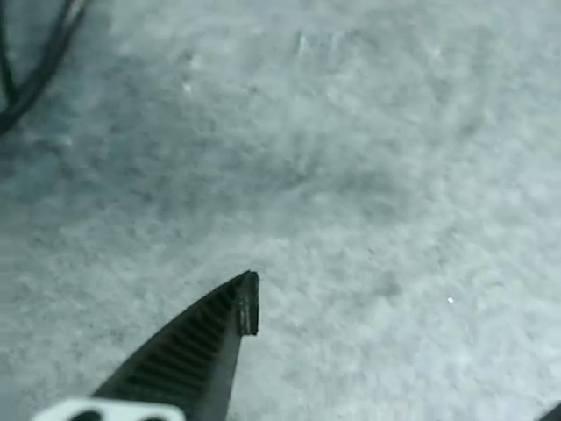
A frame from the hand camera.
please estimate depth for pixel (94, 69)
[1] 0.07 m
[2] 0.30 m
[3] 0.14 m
3
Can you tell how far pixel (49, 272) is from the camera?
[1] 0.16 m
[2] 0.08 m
1
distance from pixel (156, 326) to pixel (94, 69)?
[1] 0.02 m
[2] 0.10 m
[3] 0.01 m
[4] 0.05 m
2
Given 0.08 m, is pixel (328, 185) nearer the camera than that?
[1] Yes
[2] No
2
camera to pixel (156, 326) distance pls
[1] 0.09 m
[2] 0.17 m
2
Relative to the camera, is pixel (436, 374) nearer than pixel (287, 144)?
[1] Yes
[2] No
2
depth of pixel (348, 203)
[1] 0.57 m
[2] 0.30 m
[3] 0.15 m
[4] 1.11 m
3
